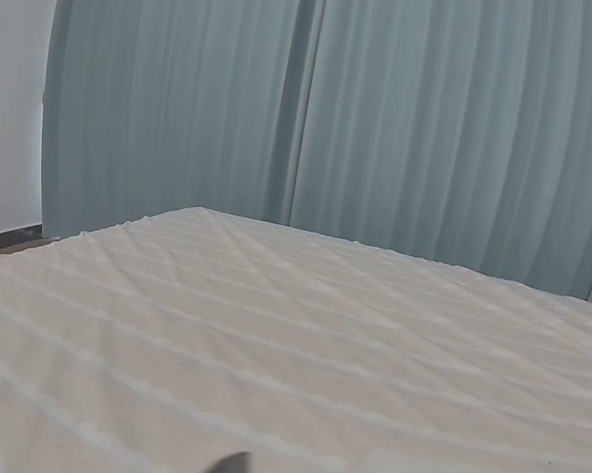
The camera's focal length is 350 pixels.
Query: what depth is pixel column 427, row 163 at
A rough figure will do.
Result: Approx. 1.2 metres.
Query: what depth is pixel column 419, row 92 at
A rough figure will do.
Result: Approx. 1.2 metres.
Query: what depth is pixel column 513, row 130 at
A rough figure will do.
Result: Approx. 1.1 metres.
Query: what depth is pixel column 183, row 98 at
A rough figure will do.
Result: Approx. 1.5 metres.
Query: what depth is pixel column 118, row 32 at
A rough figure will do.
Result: Approx. 1.5 metres.
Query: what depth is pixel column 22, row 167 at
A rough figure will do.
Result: Approx. 1.7 metres.
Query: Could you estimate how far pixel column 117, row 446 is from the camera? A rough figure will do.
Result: Approx. 0.2 metres.
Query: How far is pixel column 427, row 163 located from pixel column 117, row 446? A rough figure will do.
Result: Approx. 1.3 metres.
